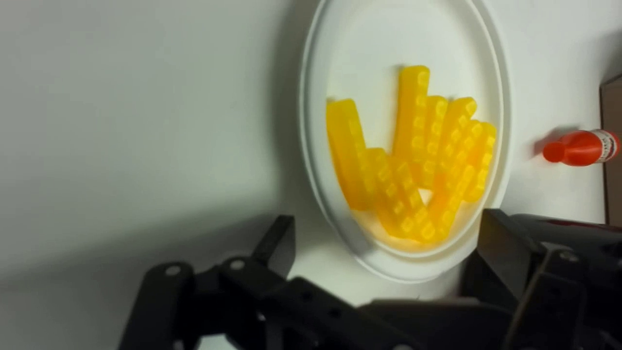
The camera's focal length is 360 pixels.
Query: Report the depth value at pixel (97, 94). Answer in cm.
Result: approx. 11.2 centimetres
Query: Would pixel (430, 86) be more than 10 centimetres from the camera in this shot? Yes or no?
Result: yes
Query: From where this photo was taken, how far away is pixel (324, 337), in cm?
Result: approx. 8.1 centimetres
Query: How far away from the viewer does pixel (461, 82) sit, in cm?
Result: approx. 23.0 centimetres
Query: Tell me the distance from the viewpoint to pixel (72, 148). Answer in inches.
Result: approx. 4.3 inches
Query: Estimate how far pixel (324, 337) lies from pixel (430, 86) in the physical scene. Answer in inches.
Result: approx. 6.8 inches
